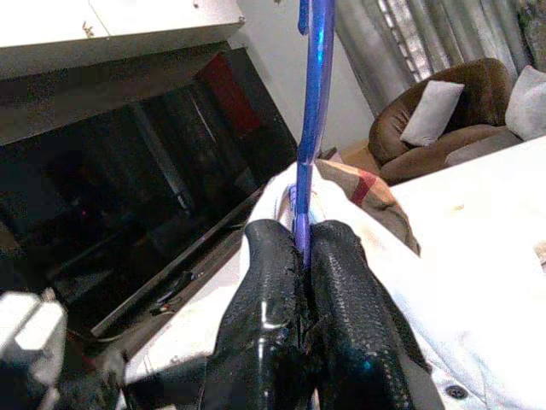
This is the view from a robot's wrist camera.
- Quick one: depth of the spot at pixel column 321, row 244?
A) 13.6 centimetres B) 8.3 centimetres
- B
- Can you tell me whether the spot at pixel column 459, row 236 or the spot at pixel column 479, row 186 is closer to the camera?
A) the spot at pixel column 459, row 236 B) the spot at pixel column 479, row 186
- A
- I want to know how far the spot at pixel column 444, row 250 is from the camera.
A) 76.8 centimetres B) 43.2 centimetres
- B
- Would you say the spot at pixel column 444, row 245 sits under 100 centimetres away from the camera?
A) Yes B) No
- A
- Depth of the spot at pixel column 536, row 273 from the viewer?
A) 16.0 centimetres B) 32.6 centimetres
- B
- please estimate depth for the spot at pixel column 535, row 220
A) 12.4 centimetres B) 21.9 centimetres C) 38.6 centimetres
- C
- Now find how far the spot at pixel column 536, row 273 is from the spot at pixel column 479, row 186.
A) 16.2 centimetres B) 26.8 centimetres
- B
